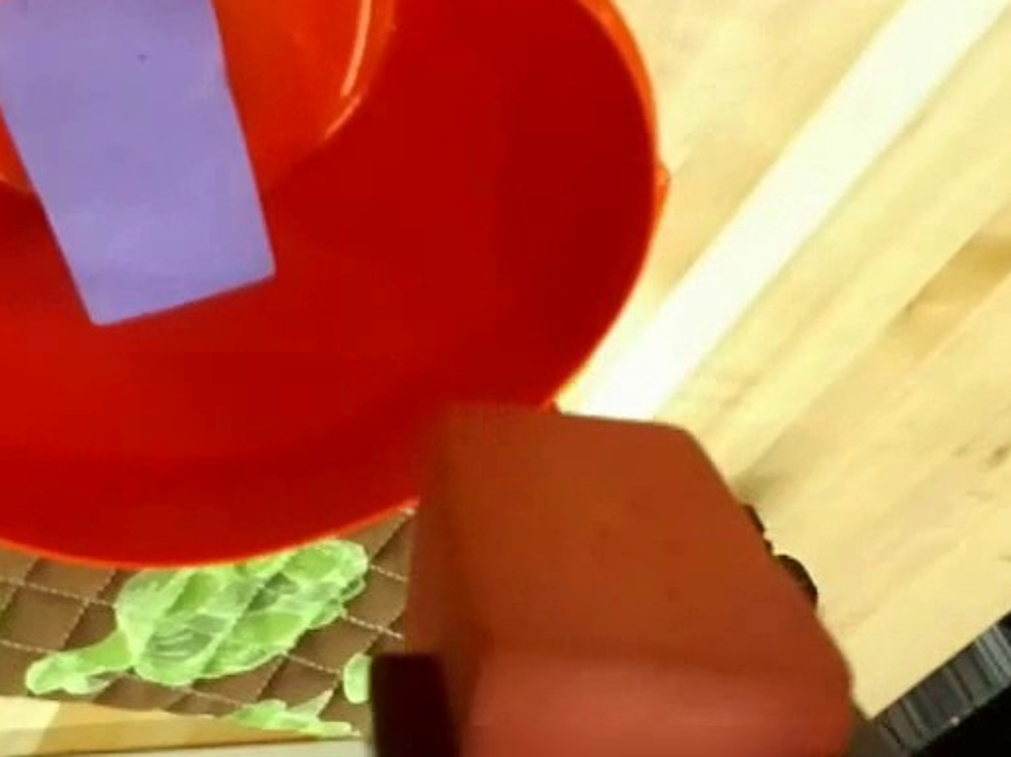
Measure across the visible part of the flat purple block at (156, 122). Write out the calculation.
Physical span: about 3.7 cm
Edge pixels: (21, 165), (232, 99)
Span in the image = sqrt((232 - 21)^2 + (165 - 99)^2) = 221 px
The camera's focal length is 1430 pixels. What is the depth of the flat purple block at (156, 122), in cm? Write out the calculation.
Distance = focal length * physical span / span in the image = 1430 * 3.7 / 221 = 23.9 cm
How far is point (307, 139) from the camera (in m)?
0.277
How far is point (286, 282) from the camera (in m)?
0.279
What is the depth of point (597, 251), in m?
0.239
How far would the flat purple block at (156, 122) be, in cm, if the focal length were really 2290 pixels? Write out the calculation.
Distance = focal length * physical span / span in the image = 2290 * 3.7 / 221 = 38.3 cm
